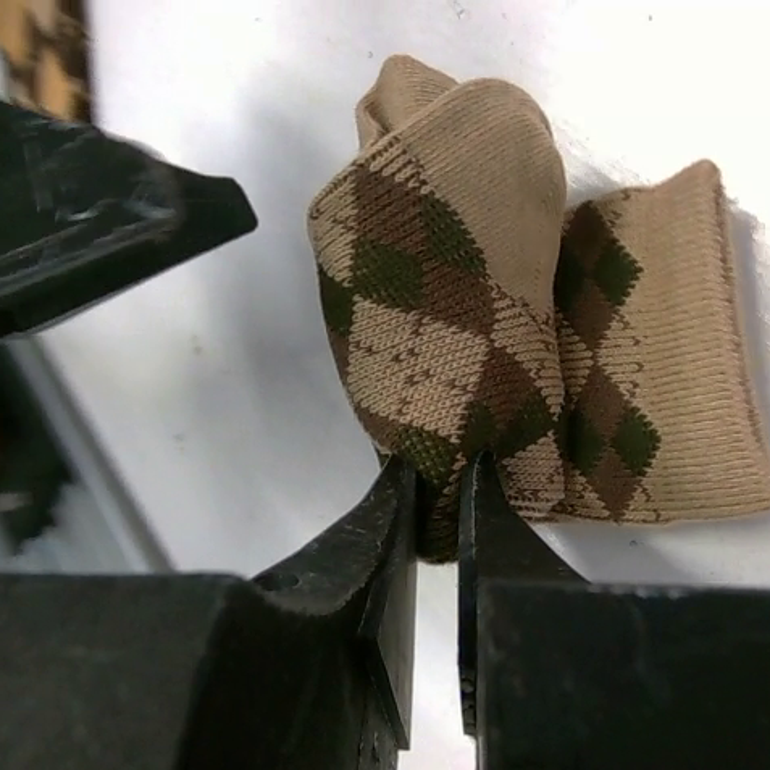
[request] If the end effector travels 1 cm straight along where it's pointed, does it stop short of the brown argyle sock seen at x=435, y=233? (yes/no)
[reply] yes
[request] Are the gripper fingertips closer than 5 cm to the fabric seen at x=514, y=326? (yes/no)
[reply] yes
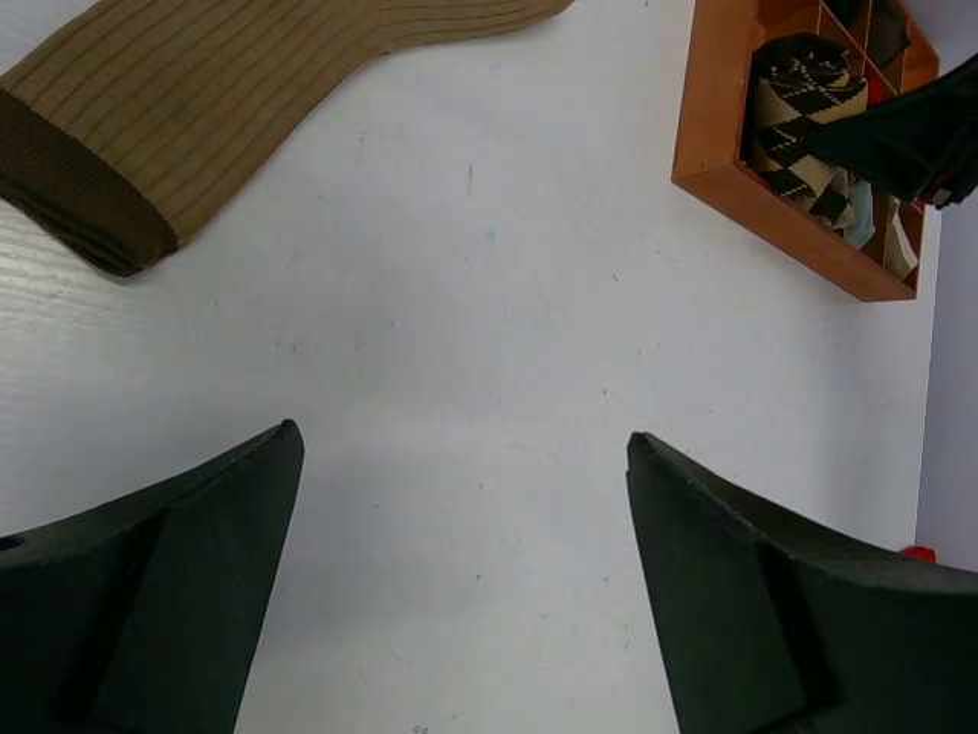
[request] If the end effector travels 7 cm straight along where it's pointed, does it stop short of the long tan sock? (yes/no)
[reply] yes
